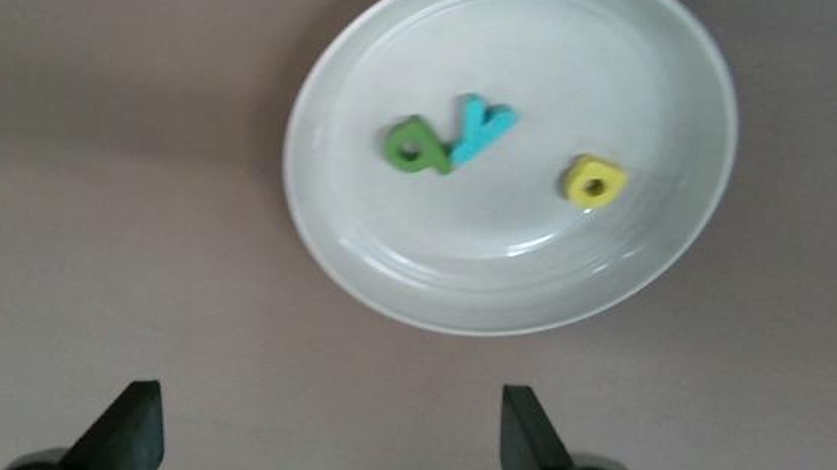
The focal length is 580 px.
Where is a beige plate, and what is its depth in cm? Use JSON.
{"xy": [387, 275], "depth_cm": 31.0}
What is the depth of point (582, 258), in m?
0.30
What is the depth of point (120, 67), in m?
0.27
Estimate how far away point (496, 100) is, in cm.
26.3
